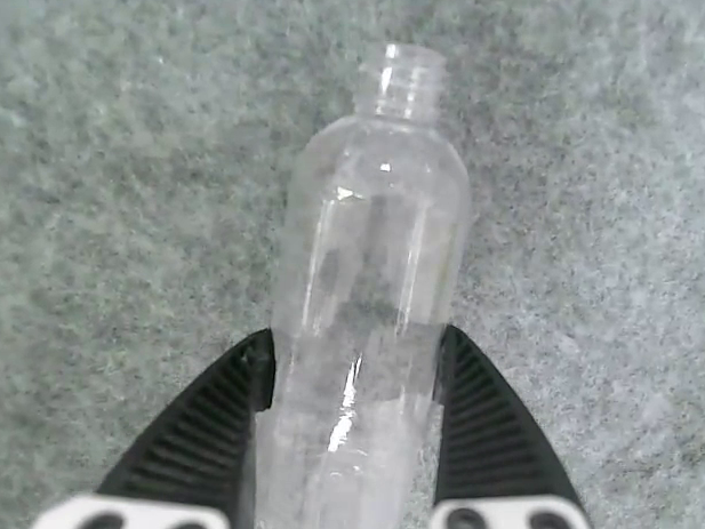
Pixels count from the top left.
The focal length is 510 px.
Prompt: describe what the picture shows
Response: A clear, empty-looking plastic bottle with no cap sits between two black ribbed gripper fingers over a speckled grey surface.

Prompt: Tell me the depth offset from the spot at pixel [182, 465] to the spot at pixel [697, 251]. Round it.
Response: 8 cm

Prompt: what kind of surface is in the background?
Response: A mottled grey-green surface that looks like felt or carpet.

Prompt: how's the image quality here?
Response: It's evenly lit but a bit soft and grainy, with some bright glare spots.

Prompt: In this picture, how far from the camera is the spot at pixel [703, 387]? Round it.
Response: 17 cm

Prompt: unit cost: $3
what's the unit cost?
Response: $3

Prompt: Depth-wise, which is further back, the uncapped bottle @ [369, 265] or the spot at pixel [125, 506]?
Response: the uncapped bottle @ [369, 265]

Prompt: How far off is the spot at pixel [565, 89] from whoever took this picture? Round it.
Response: 14 cm

